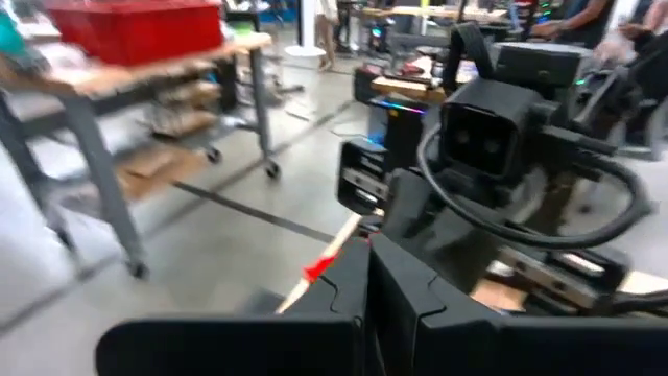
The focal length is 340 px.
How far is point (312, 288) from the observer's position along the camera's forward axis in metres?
0.069

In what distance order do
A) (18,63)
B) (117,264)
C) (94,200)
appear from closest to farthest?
(18,63), (94,200), (117,264)

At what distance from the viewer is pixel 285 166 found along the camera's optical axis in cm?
269.2

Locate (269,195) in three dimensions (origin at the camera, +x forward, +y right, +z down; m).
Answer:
(2.332, -0.456, 0.034)

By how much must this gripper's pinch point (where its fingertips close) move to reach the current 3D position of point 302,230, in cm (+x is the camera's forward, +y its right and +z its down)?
(191.4, -21.3, 21.6)

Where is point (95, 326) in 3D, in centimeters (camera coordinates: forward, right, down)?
(144.3, -103.9, 58.5)

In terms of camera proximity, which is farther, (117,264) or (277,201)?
(277,201)

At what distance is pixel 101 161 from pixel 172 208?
90.7cm

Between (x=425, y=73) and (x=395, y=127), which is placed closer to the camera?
(x=425, y=73)

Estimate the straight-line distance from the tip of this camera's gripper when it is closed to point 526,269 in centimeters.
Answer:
13.2

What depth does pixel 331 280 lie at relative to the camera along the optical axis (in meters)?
0.072

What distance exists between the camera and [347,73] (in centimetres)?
516.1

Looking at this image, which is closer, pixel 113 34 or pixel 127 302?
pixel 113 34

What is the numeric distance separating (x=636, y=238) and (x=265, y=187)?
2413mm

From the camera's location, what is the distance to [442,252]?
186 millimetres

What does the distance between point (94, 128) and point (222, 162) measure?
1.468m

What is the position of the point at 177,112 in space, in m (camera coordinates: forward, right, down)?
(2.135, -1.004, -0.498)

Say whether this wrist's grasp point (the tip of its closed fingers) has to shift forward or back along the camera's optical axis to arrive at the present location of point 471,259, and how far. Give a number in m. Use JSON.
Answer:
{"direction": "forward", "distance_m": 0.081}

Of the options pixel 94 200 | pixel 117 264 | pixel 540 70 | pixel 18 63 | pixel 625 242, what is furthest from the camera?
pixel 625 242

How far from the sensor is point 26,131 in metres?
1.525

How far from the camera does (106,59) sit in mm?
1285

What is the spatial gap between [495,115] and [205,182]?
2.502 m

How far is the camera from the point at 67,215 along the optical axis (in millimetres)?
1801

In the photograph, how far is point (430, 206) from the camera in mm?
207

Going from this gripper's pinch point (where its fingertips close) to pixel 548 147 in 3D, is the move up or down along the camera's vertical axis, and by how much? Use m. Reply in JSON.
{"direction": "up", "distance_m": 0.044}

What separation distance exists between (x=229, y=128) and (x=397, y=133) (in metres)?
1.194

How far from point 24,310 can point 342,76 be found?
4471mm
